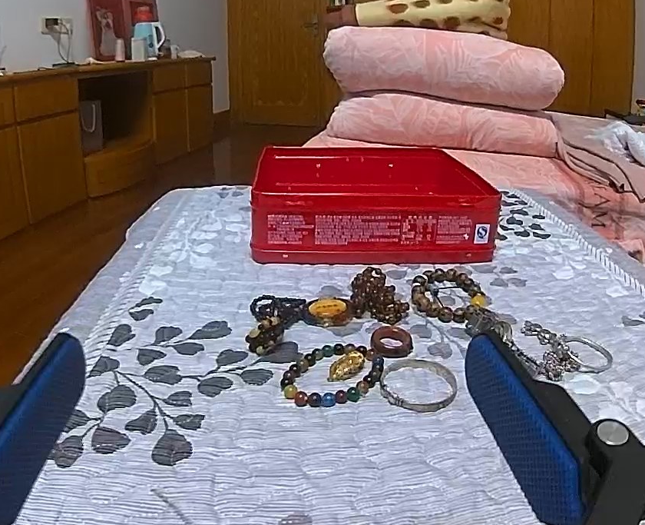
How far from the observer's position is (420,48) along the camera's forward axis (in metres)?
1.108

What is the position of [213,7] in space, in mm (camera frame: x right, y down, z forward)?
(-945, -2263, 3683)

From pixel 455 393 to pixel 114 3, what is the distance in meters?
3.038

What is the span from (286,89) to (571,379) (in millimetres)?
4159

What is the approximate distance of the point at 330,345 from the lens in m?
0.323

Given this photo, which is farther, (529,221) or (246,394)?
(529,221)

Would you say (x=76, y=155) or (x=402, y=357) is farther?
(x=76, y=155)

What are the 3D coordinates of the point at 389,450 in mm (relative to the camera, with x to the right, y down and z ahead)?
(38, 102, 240)

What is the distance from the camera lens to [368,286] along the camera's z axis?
38.6 centimetres

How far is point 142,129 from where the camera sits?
237.5cm

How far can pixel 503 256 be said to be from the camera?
18.76 inches

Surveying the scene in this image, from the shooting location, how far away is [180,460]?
223 millimetres

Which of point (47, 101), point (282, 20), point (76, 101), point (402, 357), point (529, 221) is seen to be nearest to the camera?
point (402, 357)

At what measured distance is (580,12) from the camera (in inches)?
113.42

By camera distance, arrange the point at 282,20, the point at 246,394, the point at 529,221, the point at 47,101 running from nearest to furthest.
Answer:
the point at 246,394
the point at 529,221
the point at 47,101
the point at 282,20

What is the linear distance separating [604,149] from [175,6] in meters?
3.215

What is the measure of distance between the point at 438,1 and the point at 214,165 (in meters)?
1.894

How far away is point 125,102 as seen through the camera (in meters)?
2.310

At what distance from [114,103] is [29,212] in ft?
3.226

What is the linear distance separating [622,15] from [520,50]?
2.857m

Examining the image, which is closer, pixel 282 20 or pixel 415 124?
pixel 415 124

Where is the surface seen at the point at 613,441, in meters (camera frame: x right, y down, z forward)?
(0.052, 0.033, 0.068)

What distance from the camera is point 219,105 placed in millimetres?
4053
